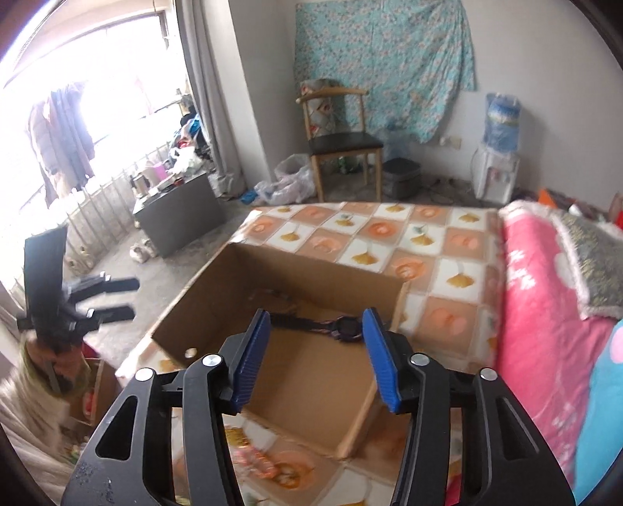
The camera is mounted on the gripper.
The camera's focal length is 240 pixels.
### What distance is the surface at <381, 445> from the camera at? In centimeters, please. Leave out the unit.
21.3

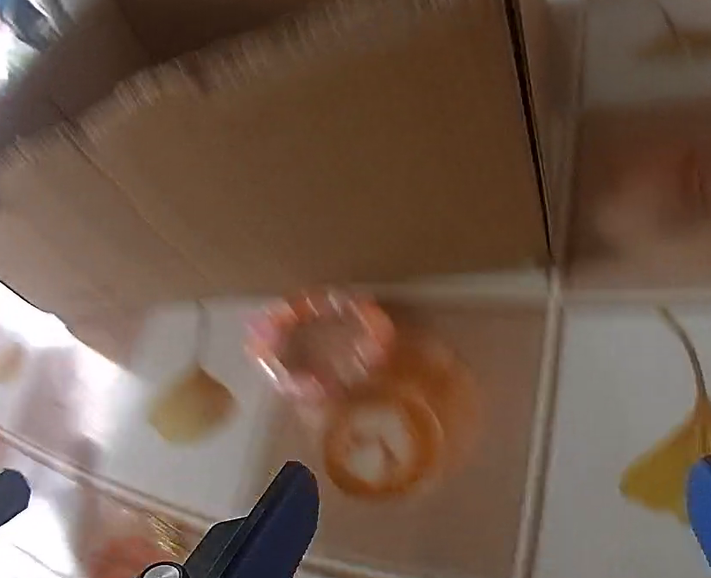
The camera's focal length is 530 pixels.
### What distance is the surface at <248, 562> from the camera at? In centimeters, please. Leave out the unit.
8.0

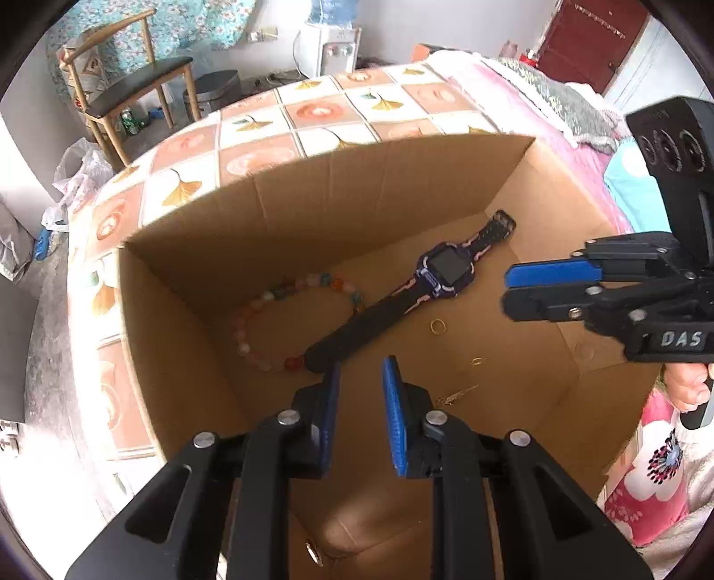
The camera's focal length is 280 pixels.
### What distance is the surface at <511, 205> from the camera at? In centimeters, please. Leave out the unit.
23.2

